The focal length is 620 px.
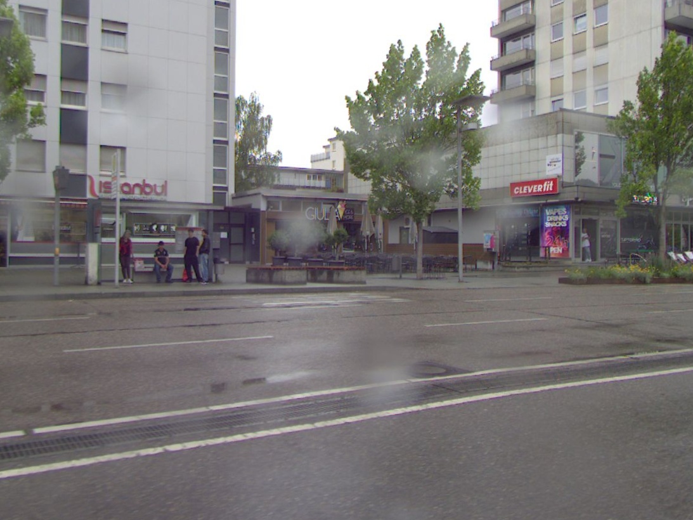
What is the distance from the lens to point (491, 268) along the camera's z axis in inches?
1265

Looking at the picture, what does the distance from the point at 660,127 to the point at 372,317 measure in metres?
25.6

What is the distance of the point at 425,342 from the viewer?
861 cm

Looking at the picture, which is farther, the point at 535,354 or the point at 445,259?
the point at 445,259

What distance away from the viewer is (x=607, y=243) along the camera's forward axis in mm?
36597

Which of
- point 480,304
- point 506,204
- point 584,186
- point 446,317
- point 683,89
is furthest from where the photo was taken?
point 506,204

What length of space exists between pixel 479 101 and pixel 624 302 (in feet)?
37.7

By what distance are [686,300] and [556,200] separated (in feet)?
68.5

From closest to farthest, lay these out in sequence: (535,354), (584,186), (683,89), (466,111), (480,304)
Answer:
(535,354) → (480,304) → (466,111) → (683,89) → (584,186)

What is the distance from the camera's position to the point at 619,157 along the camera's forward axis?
32.6 m

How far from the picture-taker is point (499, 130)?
37.2 metres

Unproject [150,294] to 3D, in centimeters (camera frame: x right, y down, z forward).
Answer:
(-457, 78, 1417)

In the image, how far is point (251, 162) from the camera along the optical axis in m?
75.5

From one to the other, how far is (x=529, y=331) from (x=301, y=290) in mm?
7775

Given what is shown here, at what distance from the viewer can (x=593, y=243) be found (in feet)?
118

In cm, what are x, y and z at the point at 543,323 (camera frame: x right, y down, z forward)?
(325, 102, 1094)

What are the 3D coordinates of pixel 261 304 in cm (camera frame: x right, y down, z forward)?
(-176, 88, 1274)

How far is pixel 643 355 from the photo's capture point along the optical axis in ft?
26.7

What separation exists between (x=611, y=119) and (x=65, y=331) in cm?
3104

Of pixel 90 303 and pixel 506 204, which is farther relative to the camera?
pixel 506 204

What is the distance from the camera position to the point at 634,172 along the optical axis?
105 ft

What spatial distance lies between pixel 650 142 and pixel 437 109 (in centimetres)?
1418

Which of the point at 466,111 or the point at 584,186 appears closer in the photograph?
the point at 466,111
